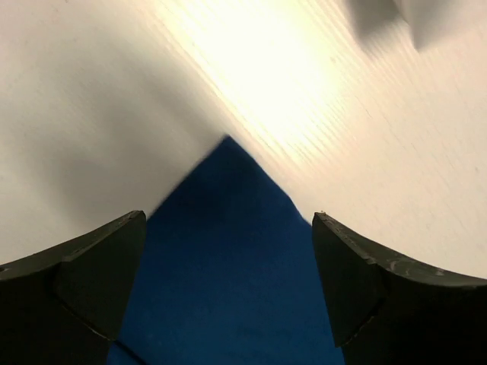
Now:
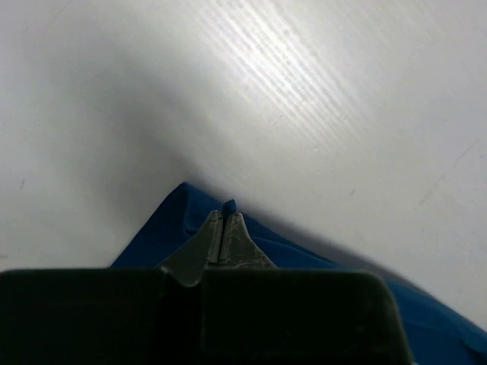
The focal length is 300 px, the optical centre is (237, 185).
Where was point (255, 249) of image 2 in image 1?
on the gripper
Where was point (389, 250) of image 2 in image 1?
hidden
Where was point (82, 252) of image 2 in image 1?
hidden
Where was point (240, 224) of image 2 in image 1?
on the gripper
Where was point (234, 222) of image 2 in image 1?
on the gripper
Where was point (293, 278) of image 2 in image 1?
on the gripper
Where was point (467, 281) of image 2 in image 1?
hidden
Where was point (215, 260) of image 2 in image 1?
on the gripper
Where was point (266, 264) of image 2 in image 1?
on the gripper
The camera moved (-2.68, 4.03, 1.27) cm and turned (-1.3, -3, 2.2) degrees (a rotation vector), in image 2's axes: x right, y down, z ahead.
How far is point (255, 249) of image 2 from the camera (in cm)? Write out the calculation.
In image 1: it moves with the camera, so can't triangulate
Depth ≈ 9.6 cm
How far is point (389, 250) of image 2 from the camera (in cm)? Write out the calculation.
In image 1: hidden, so can't triangulate
Depth ≈ 25.6 cm
